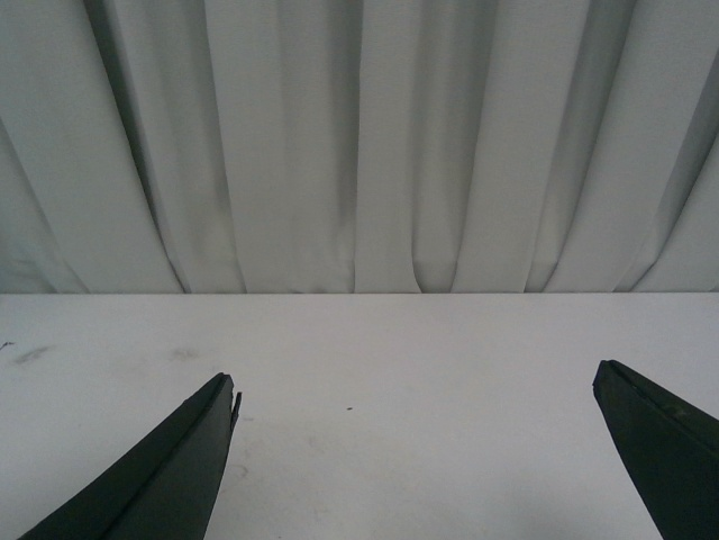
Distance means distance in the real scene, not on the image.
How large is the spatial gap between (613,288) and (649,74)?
0.288 meters

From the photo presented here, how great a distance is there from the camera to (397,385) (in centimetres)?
46.7

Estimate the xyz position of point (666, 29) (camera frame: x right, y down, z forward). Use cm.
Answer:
(27.7, -22.2, 40.1)

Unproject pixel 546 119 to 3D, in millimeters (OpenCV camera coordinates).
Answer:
(189, -157, 450)

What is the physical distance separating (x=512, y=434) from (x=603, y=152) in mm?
309

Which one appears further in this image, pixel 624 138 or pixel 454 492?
pixel 624 138

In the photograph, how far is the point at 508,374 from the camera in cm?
48.0

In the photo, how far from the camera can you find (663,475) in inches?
3.17

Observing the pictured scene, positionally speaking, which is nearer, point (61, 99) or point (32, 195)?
point (61, 99)

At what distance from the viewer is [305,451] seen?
39.3cm

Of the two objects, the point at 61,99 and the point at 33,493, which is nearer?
the point at 33,493

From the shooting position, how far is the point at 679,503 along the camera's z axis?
7.7 centimetres

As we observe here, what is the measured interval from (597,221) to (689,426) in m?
0.511

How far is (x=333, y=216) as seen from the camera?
0.519 meters

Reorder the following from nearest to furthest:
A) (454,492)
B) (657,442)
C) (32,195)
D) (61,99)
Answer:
1. (657,442)
2. (454,492)
3. (61,99)
4. (32,195)

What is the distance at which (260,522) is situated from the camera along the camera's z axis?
0.337 metres

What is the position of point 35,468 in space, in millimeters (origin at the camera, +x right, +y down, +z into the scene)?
(-280, 166, 382)

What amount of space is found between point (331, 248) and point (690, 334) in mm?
446

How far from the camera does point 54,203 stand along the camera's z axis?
0.510 metres

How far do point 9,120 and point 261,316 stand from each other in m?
0.335

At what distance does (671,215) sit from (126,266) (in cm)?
67.8

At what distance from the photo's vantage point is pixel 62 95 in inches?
17.29

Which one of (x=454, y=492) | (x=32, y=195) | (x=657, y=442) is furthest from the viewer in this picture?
(x=32, y=195)
